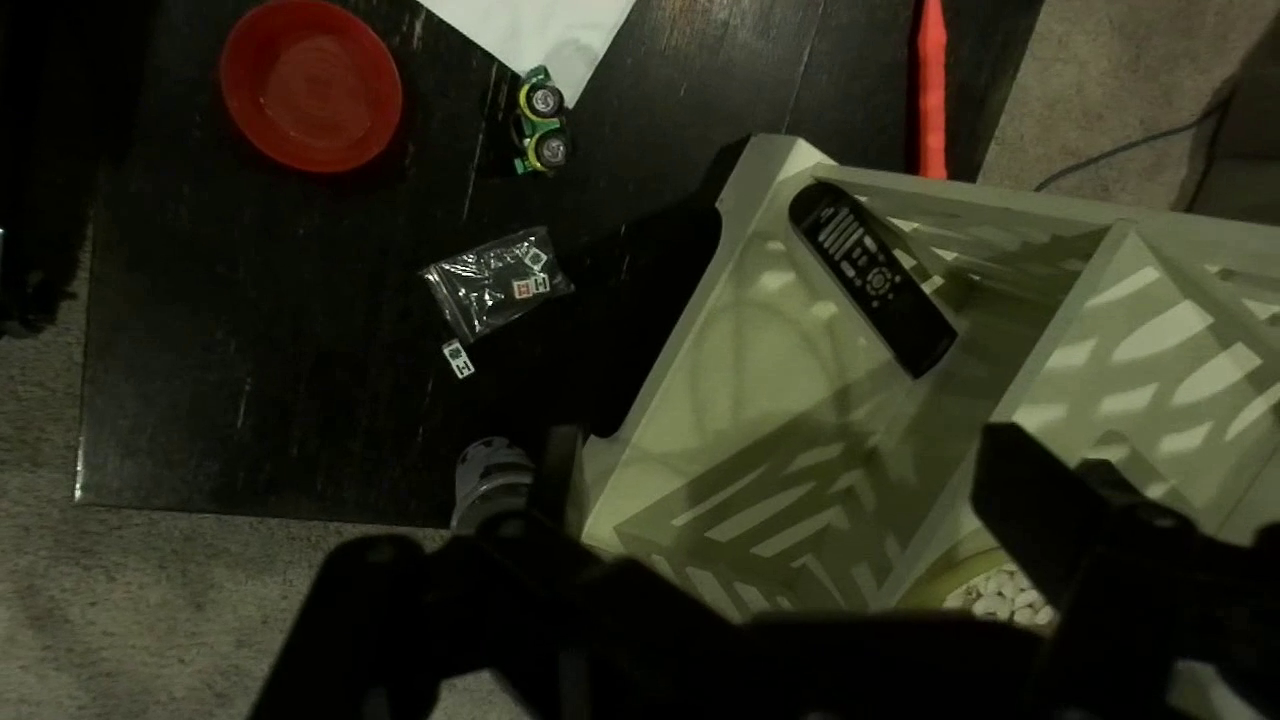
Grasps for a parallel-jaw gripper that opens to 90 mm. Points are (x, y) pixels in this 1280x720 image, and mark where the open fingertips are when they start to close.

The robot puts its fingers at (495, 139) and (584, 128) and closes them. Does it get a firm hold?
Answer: Yes

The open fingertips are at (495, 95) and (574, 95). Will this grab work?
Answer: Yes

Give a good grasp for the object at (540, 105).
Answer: [[497, 85], [574, 159]]

